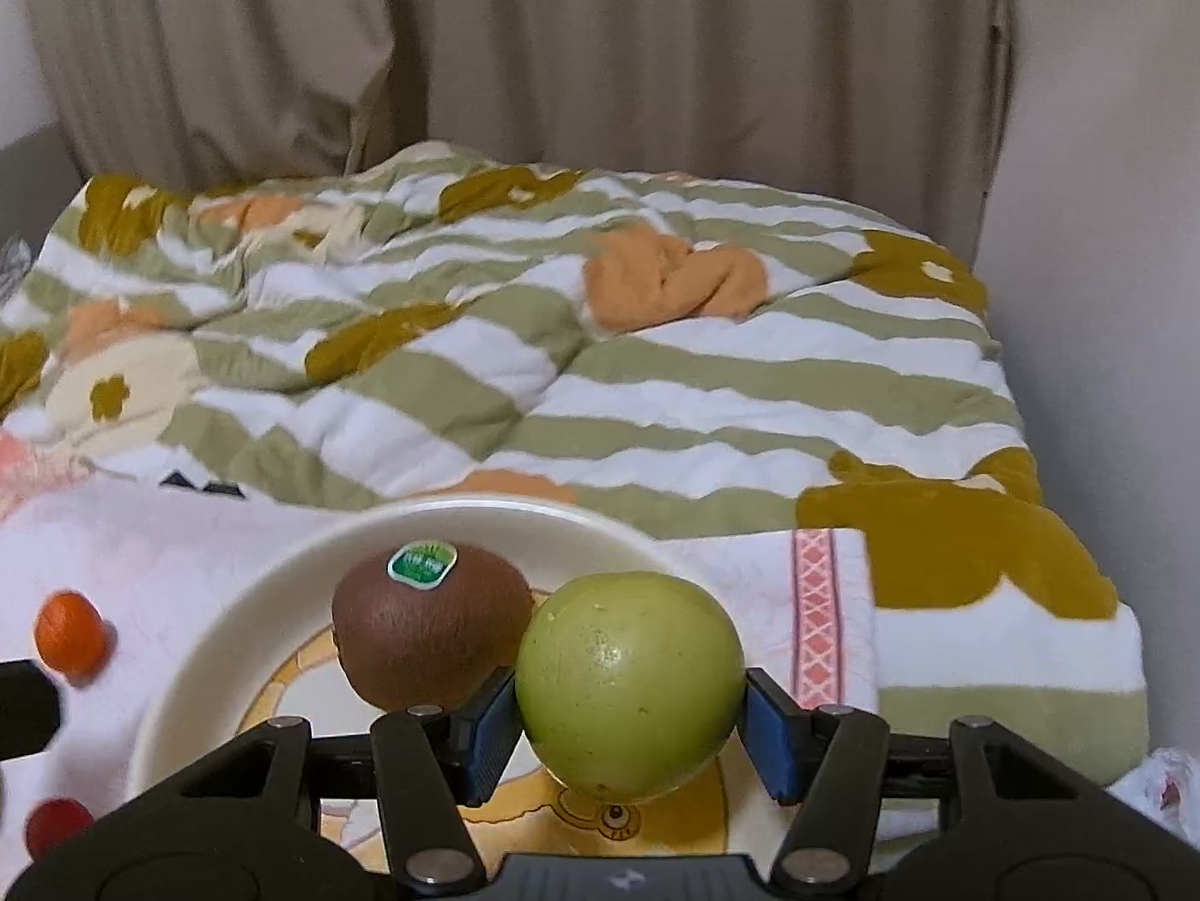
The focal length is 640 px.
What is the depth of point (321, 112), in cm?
98.1
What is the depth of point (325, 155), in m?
1.08
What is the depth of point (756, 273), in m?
0.70
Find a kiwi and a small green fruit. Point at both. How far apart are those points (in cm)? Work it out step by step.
Kiwi: pixel (409, 645), depth ≈ 17.4 cm
Small green fruit: pixel (627, 665), depth ≈ 11.9 cm
Offset across the image ≈ 6.2 cm
Depth offset = 17.4 - 11.9 = 5.5 cm
Total distance = sqrt(offset across the image^2 + depth offset^2) = sqrt(6.2^2 + 5.5^2) = 8.3 cm
